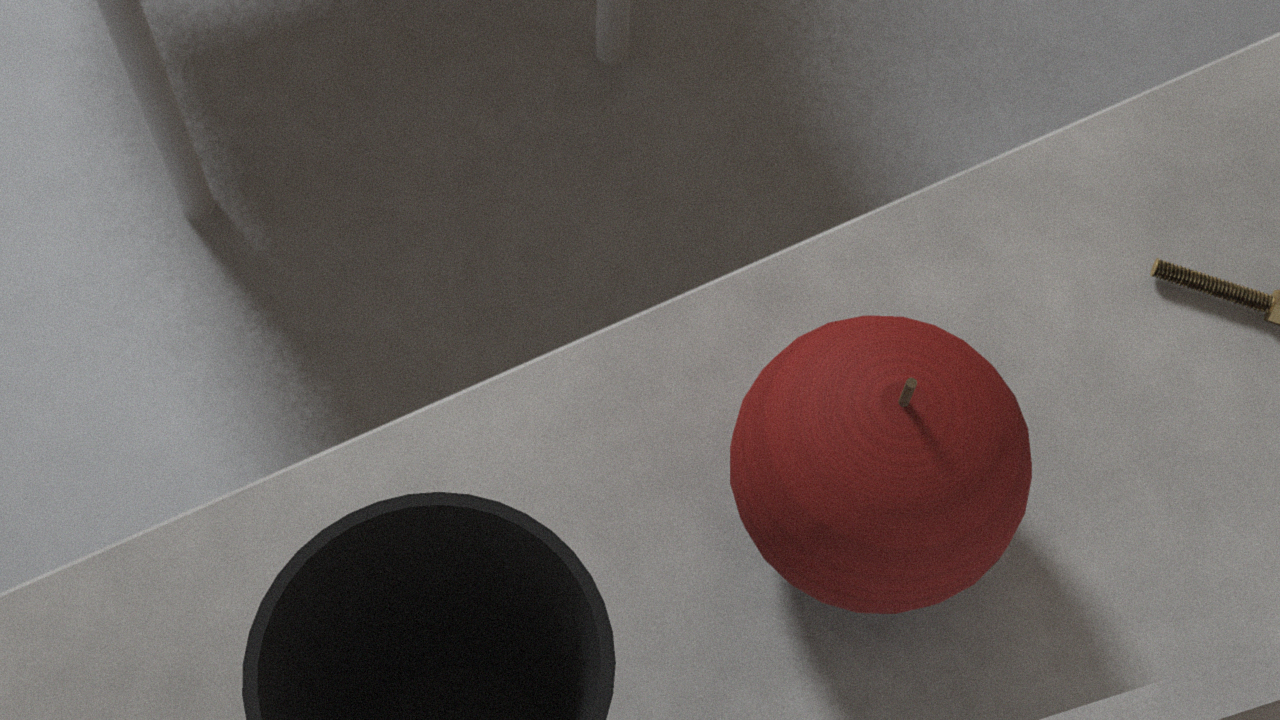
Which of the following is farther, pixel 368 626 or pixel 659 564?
pixel 659 564

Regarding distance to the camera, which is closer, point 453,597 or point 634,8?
point 453,597

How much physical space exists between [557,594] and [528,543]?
15 millimetres

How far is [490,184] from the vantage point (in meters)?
1.311

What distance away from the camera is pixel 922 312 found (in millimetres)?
456

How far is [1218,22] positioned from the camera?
142.0 cm

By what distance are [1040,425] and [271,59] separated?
1060 millimetres

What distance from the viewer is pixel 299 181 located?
1306 mm

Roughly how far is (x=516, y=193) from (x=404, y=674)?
94.3cm

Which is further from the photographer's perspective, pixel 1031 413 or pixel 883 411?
pixel 1031 413

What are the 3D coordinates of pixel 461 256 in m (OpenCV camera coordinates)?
(-0.146, -0.085, 1.277)

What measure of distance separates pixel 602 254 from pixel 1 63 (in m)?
0.553

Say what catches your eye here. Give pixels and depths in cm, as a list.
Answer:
- bolt (1220, 289): 45.6 cm

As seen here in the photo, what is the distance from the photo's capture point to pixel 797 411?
0.369 meters

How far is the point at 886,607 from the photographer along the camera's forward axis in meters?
0.379

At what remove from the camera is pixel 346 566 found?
0.339 m

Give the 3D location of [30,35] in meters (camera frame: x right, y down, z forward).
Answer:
(-0.533, -0.284, 1.369)

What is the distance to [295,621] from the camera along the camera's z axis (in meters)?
0.332
